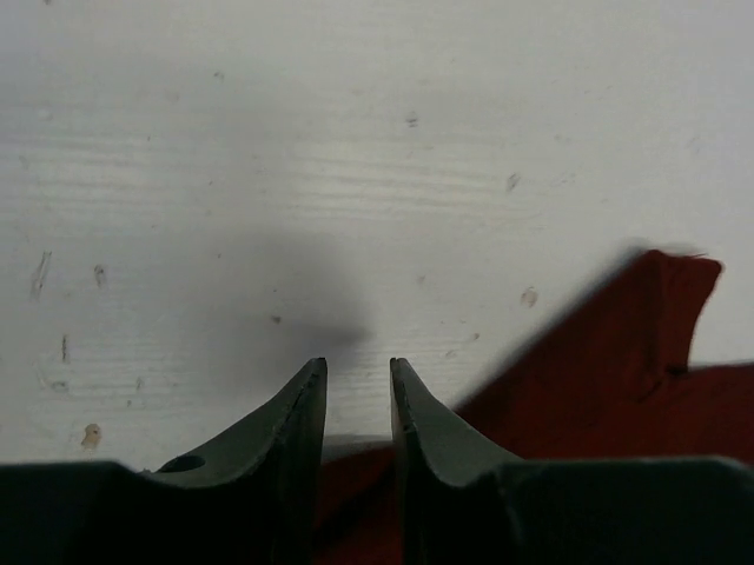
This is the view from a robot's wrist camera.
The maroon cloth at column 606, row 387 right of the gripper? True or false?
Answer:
True
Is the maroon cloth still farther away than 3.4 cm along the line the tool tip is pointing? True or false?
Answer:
False
